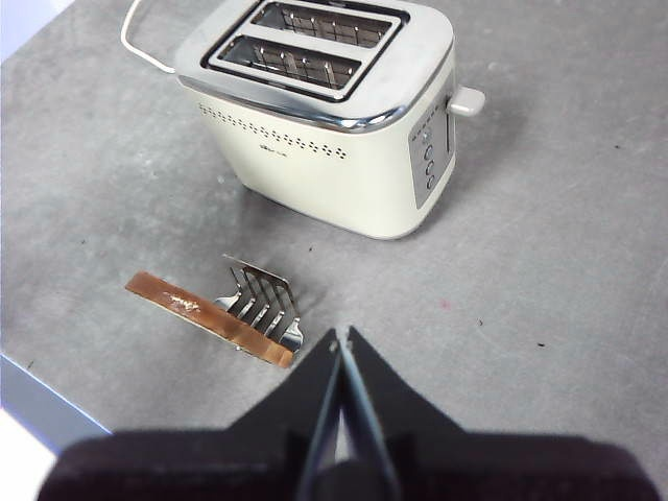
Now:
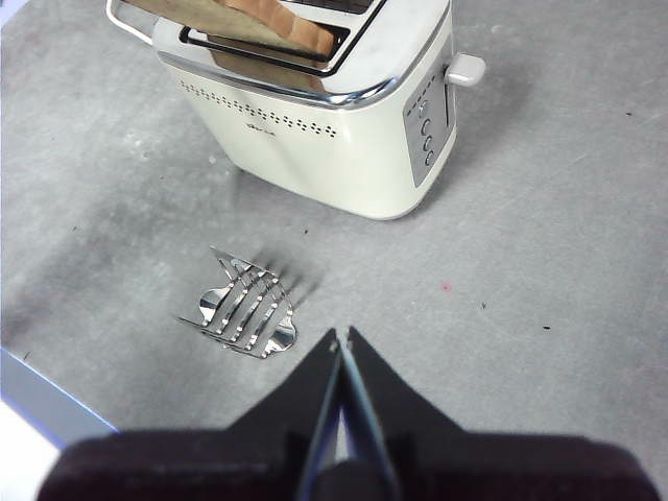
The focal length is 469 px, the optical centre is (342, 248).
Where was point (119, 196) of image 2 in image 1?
[128, 212]
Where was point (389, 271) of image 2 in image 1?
[391, 289]
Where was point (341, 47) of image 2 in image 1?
[353, 77]
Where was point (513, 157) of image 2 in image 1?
[508, 184]
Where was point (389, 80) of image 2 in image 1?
[397, 108]
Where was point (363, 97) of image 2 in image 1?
[373, 123]
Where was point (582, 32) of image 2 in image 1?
[573, 71]
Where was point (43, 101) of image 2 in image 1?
[56, 120]
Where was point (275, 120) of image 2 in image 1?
[287, 142]
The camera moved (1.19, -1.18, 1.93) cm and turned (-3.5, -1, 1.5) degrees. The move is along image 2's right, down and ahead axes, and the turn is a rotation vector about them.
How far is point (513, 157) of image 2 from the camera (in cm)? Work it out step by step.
Match in image 1: (508, 184)
Lens distortion: small
Corrected for the turn = (508, 184) rotated by (3.5, 1, -1.5) degrees = (517, 150)
Shift in y = 150 - 157 = -7 px, too small to triangulate
Estimated depth ~ 48.0 cm
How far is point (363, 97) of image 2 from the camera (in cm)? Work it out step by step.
Match in image 1: (373, 123)
Lens distortion: small
Corrected for the turn = (373, 123) rotated by (3.5, 1, -1.5) degrees = (378, 91)
Shift in x = 378 - 363 = 15 px
Pixels from centre = 378 - 342 = 36 px
Depth = (focal length * move right - pixels from centre * move ahead) / shift = (469 * 1.19 - 36 * 1.93) / 15 = (558.11 - 69.48) / 15 = 488.63 / 15 = 32.6 cm
